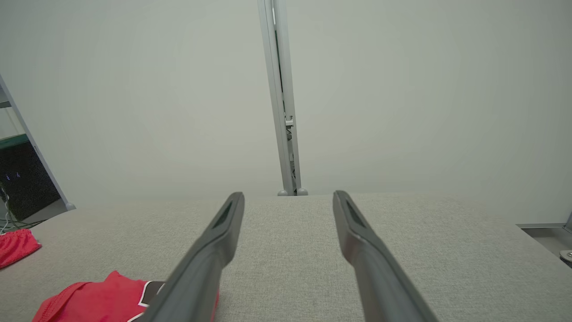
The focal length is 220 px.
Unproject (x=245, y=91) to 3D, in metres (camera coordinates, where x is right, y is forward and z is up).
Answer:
(-0.123, 0.682, 0.269)

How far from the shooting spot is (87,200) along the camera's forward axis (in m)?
0.93

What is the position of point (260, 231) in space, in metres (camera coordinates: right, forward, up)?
(-0.042, 0.376, -0.091)

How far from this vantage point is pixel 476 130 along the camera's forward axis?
0.64m

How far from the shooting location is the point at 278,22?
1.983 feet

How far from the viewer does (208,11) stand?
23.70 inches

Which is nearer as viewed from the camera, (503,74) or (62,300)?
(62,300)

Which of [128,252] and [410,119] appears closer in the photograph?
[128,252]

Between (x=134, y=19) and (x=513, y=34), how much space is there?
3.430 ft

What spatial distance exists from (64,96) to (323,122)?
2.973ft

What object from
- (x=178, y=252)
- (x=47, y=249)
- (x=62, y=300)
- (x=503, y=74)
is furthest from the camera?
(x=503, y=74)

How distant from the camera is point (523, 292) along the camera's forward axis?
23.4 cm

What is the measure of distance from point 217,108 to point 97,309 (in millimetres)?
609

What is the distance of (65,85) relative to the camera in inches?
28.62

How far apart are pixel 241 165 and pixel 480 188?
0.81 m

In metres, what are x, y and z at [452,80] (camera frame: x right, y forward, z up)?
(0.468, 0.597, 0.275)

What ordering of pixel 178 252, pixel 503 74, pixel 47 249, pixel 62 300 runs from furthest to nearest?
pixel 503 74
pixel 47 249
pixel 178 252
pixel 62 300

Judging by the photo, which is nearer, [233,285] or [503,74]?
[233,285]

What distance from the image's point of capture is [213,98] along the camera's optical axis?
699 mm

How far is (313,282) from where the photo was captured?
269 mm

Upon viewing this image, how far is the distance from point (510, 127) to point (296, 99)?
0.64 meters

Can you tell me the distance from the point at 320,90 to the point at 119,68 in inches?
25.32

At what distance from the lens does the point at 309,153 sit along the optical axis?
75.0 cm
